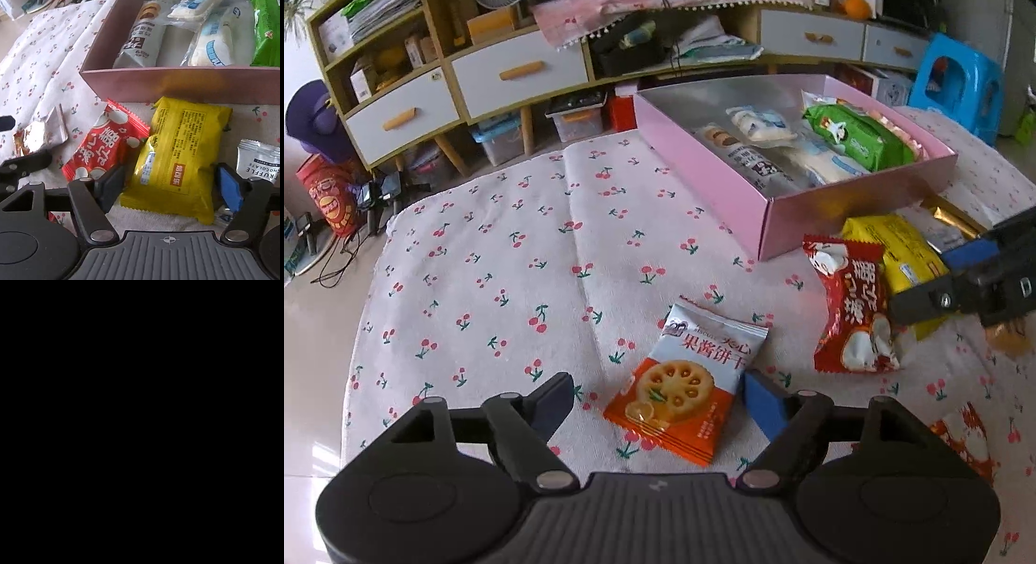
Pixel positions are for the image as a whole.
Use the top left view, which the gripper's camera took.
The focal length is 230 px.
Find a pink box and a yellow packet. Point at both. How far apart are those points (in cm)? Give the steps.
Pink box: at (231, 86), depth ≈ 16.4 cm
Yellow packet: at (179, 159), depth ≈ 14.5 cm
Gap in the image plane ≈ 6.3 cm
Depth gap = 16.4 − 14.5 = 1.9 cm
Total distance = √(gap in the image plane² + depth gap²) = √(6.3² + 1.9²) = 6.6 cm
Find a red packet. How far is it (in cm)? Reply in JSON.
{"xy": [105, 144], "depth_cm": 16.2}
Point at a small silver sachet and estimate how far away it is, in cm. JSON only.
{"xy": [262, 161], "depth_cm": 14.2}
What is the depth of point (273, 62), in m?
0.166
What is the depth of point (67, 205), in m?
0.080
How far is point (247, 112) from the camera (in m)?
0.178
